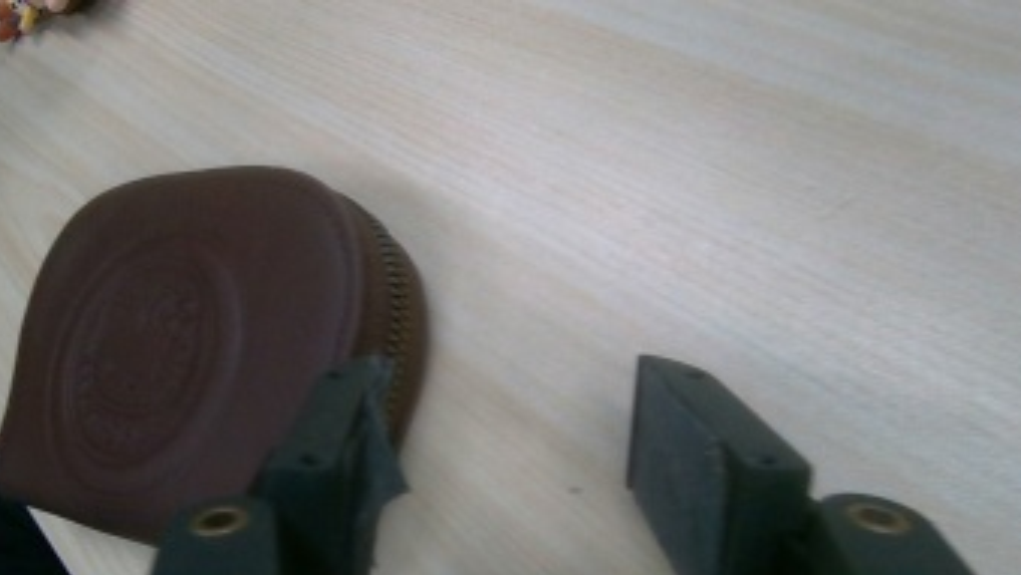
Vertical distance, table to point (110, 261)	2.9 centimeters
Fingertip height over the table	2.5 centimeters
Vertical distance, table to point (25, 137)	0.0 centimeters
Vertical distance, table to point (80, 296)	2.9 centimeters
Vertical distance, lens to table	12.9 centimeters
